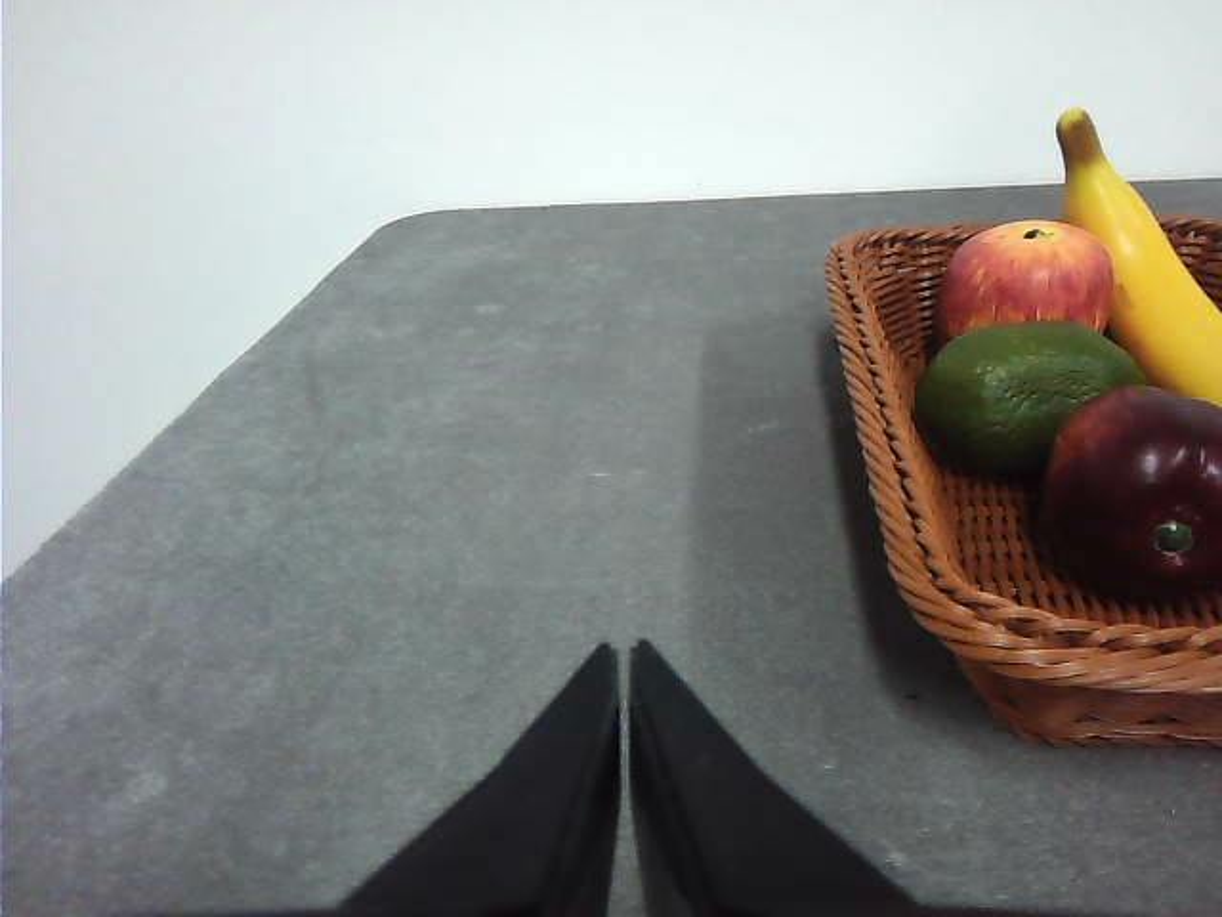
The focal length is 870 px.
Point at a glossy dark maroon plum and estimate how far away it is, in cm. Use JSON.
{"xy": [1137, 488], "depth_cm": 25.3}
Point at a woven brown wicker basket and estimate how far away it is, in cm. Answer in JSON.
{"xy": [955, 575], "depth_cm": 21.8}
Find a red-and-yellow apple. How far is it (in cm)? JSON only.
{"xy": [1026, 277], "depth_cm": 34.6}
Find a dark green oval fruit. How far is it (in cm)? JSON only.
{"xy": [1016, 388], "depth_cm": 30.7}
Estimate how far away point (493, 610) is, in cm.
30.9
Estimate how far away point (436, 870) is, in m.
0.07
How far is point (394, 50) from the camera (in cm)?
66.8
